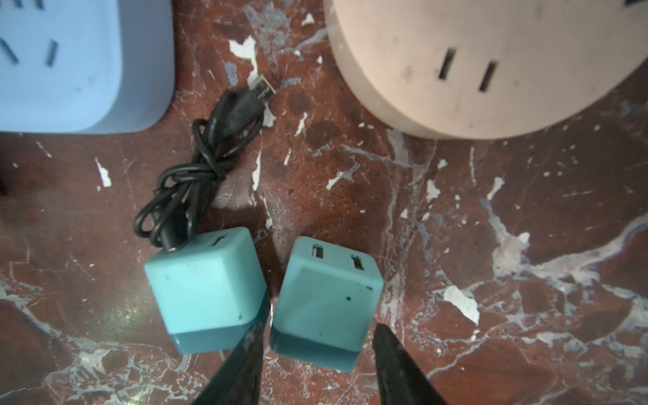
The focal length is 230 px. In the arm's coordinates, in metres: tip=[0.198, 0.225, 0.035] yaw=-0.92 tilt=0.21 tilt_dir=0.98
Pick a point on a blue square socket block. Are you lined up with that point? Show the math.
Blue square socket block: pixel (331, 287)
Where the gripper would land: (313, 332)
Gap right in the image ≈ 0.007 m
Gap up in the image ≈ 0.020 m
Image right, in the arm's axes = (cos(yaw), sin(yaw)) = (cos(-0.92), sin(-0.92)) = (0.606, -0.796)
Image up, in the arm's axes = (-sin(yaw), cos(yaw)) = (0.796, 0.606)
Move = gap right × image right + gap up × image up = 0.007 × (0.606, -0.796) + 0.020 × (0.796, 0.606) = (0.020, 0.007) m
Target = tip + move = (0.198, 0.225) + (0.020, 0.007) = (0.218, 0.232) m
Distance to move = √(0.020² + 0.007²) = 0.021 m
Lined up (within 0.02 m)? 0.021 ≥ 0.02, so no
